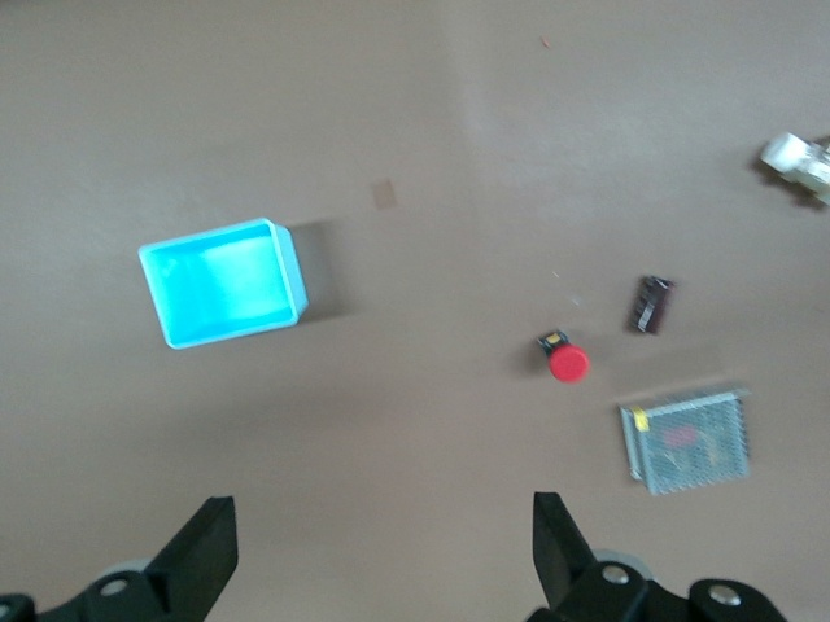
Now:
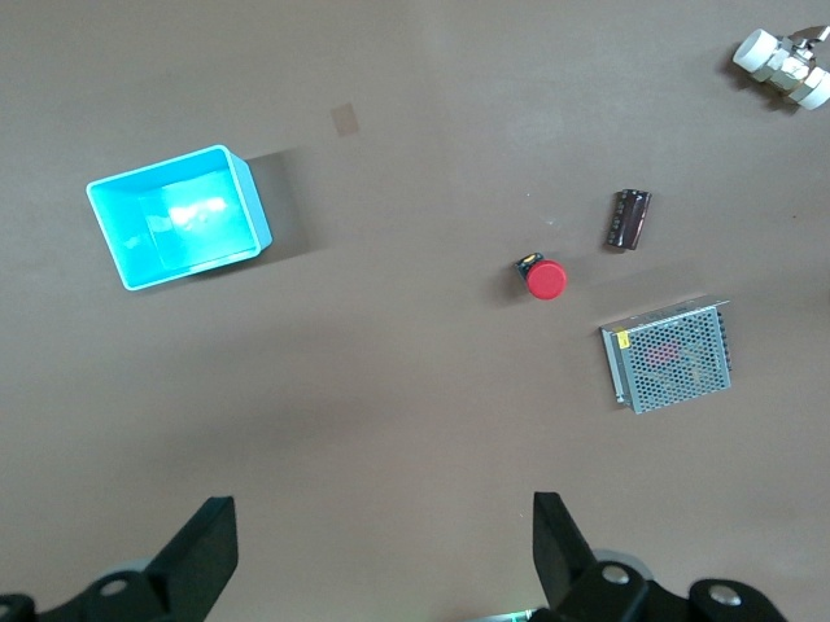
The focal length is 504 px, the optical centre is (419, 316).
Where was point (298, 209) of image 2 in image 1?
[334, 276]
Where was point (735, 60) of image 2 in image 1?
[764, 159]
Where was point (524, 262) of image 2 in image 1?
[548, 341]
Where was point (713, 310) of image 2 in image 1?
[733, 400]
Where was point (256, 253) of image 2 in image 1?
[292, 320]
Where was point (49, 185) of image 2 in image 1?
[105, 241]
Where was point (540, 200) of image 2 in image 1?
[566, 280]
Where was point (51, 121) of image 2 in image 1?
[112, 183]
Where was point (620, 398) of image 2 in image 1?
[635, 475]
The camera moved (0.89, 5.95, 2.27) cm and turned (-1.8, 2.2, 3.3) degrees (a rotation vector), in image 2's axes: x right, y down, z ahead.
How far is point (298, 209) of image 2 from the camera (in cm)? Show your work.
In image 1: (334, 276)
Lens distortion: small
Corrected for the turn = (334, 276) rotated by (1.8, -2.2, -3.3) degrees = (311, 265)
Disparity in y = 265 − 209 = 56 px
Pixels from centre = 265 − 316 = -51 px
Depth = (focal length × move down − pixels from centre × move ahead) ÷ disparity = (504 × 5.95 − (-51) × 2.27) ÷ 56 = (2998.8 − (-115.77)) ÷ 56 = 3114.57 ÷ 56 = 55.6 cm
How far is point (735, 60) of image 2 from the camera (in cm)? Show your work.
In image 1: (764, 159)
Lens distortion: small
Corrected for the turn = (764, 159) rotated by (1.8, -2.2, -3.3) degrees = (730, 127)
Disparity in y = 127 − 60 = 67 px
Pixels from centre = 127 − 316 = -189 px
Depth = (focal length × move down − pixels from centre × move ahead) ÷ disparity = (504 × 5.95 − (-189) × 2.27) ÷ 67 = (2998.8 − (-429.03)) ÷ 67 = 3427.83 ÷ 67 = 51.2 cm
